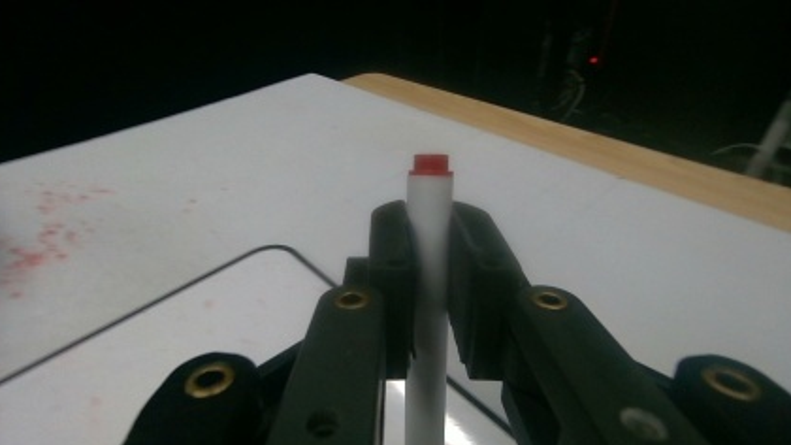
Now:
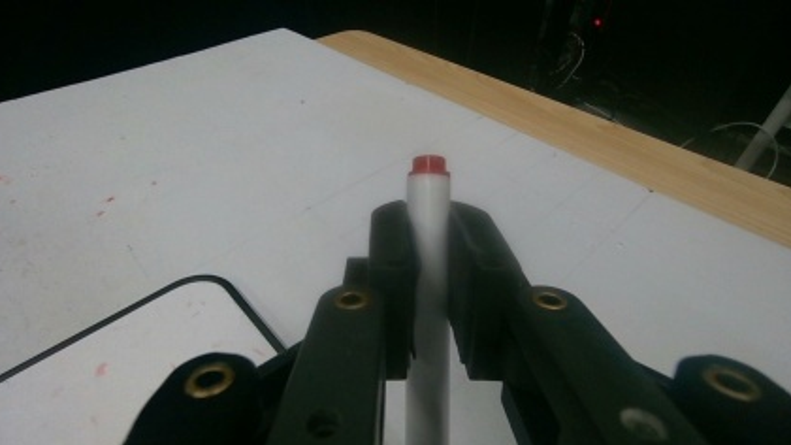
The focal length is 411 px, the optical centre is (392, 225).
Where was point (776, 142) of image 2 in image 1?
[777, 162]
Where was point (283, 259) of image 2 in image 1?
[331, 234]
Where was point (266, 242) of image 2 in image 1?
[316, 224]
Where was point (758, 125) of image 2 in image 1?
[755, 146]
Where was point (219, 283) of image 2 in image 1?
[286, 250]
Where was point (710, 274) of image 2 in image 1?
[665, 232]
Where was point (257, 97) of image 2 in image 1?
[296, 125]
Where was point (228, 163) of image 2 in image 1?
[280, 173]
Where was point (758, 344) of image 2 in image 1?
[697, 275]
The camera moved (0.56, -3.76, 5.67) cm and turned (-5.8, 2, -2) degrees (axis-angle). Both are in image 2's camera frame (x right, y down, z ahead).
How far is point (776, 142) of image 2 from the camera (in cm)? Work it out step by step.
Same point in image 1: (777, 162)
Lens distortion: small
Corrected for the turn = (777, 162) rotated by (5.8, -2, 2) degrees = (760, 135)
Disparity in x = 760 - 776 = -16 px
Pixels from centre = 760 - 392 = 368 px
Depth = (focal length × move right - pixels from centre × move ahead) / disparity = (411 × 0.56 - 368 × 5.67) / (-16) = (230.16 - 2086.56) / (-16) = -1856.4 / (-16) = 116.0 cm
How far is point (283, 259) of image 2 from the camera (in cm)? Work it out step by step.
Same point in image 1: (331, 234)
Lens distortion: small
Corrected for the turn = (331, 234) rotated by (5.8, -2, 2) degrees = (316, 190)
Disparity in y = 190 - 259 = -69 px
Pixels from centre = 190 - 225 = -35 px
Depth = (focal length × move down - pixels from centre × move ahead) / disparity = (411 × (-3.76) - (-35) × 5.67) / (-69) = (-1545.36 - (-198.45)) / (-69) = -1346.91 / (-69) = 19.5 cm
